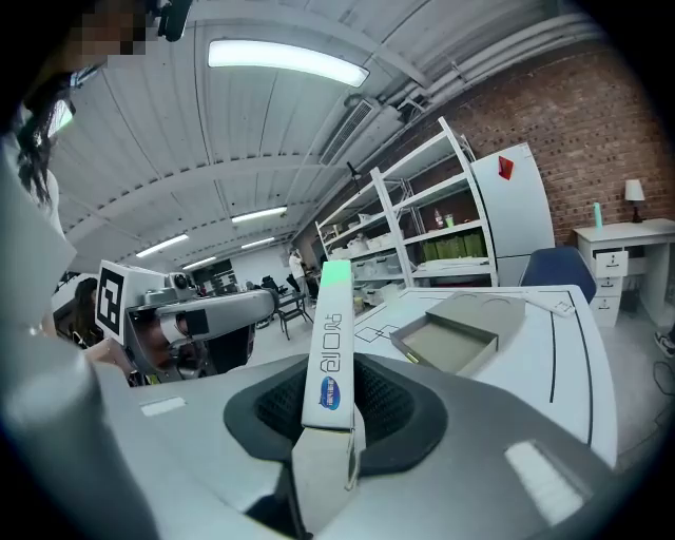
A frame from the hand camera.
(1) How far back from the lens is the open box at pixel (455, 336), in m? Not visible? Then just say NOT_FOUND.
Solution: 0.36
